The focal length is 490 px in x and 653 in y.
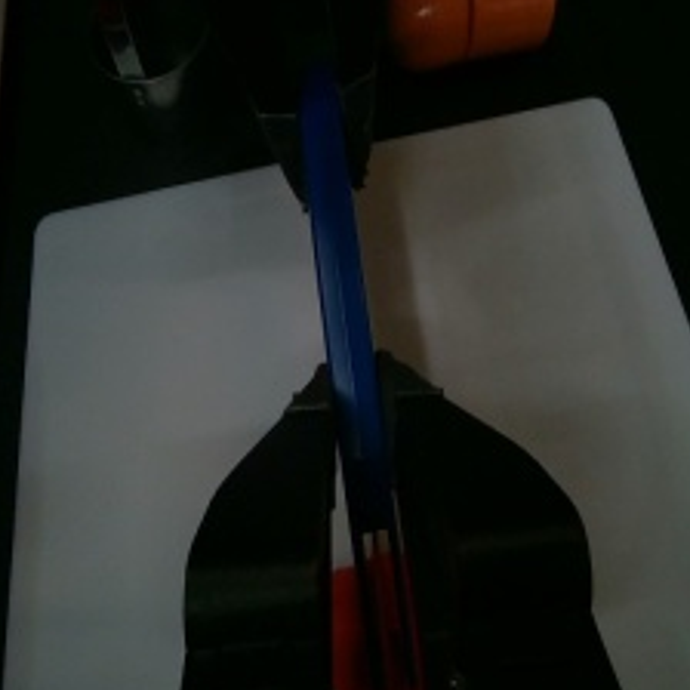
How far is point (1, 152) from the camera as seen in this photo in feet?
0.674

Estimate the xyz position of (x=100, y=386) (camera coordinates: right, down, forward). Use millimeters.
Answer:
(-88, 11, 174)

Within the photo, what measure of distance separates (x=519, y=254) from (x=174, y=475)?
0.452 feet

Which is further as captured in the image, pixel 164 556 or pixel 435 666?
pixel 164 556

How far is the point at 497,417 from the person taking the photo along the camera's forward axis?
16.6 centimetres

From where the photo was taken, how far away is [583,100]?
19.6cm

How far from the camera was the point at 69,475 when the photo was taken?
0.167 metres

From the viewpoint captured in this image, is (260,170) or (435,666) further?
(260,170)

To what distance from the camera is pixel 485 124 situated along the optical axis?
0.194m

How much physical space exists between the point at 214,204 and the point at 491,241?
0.355 ft

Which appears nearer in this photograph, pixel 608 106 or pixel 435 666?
pixel 435 666

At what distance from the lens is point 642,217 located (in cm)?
18.2

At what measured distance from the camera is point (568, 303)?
17.5 centimetres

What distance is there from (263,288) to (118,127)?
8.9 cm

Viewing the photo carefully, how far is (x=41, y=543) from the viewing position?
6.38 inches

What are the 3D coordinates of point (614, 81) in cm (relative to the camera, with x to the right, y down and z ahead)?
(11.4, -8.4, 20.2)

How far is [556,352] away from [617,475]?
0.119 ft
